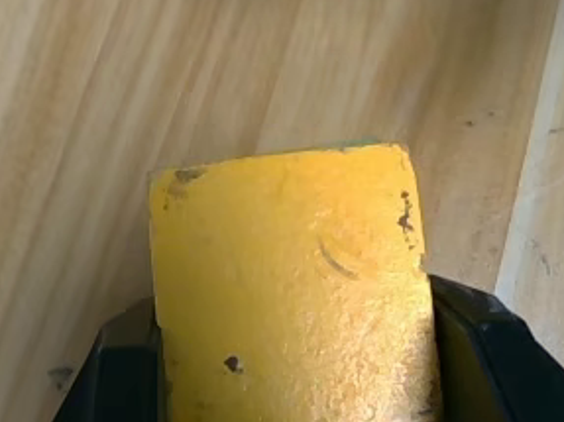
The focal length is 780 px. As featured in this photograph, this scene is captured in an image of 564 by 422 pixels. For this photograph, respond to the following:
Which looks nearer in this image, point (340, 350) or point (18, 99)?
point (340, 350)

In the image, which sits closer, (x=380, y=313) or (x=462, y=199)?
(x=380, y=313)

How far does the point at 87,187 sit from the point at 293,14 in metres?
0.087

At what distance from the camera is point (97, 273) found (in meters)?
0.228

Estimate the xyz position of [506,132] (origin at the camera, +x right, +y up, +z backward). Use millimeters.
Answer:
(67, 23, -250)

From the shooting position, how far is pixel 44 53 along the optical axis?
0.807 ft

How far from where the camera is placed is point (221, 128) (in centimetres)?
24.7

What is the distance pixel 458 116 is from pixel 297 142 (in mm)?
50

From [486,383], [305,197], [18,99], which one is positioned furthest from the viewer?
[18,99]

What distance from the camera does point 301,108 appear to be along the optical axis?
0.251 metres

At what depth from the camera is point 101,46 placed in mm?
248

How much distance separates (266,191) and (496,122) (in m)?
0.152

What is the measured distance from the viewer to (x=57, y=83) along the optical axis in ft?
0.801

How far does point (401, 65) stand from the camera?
0.255 m

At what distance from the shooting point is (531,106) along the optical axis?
25.3 centimetres

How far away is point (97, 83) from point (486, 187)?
124 mm

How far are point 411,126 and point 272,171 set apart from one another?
13.9 cm

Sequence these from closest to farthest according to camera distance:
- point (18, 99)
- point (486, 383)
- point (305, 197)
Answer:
point (486, 383) → point (305, 197) → point (18, 99)

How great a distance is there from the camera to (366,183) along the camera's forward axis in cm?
11.7

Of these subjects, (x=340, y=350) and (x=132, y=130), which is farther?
(x=132, y=130)

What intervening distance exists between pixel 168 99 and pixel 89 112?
0.082ft

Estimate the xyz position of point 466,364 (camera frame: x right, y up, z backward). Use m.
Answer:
(0.024, -0.020, -0.102)

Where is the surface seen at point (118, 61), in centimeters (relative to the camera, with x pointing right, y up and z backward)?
(-5.2, 4.7, -24.8)
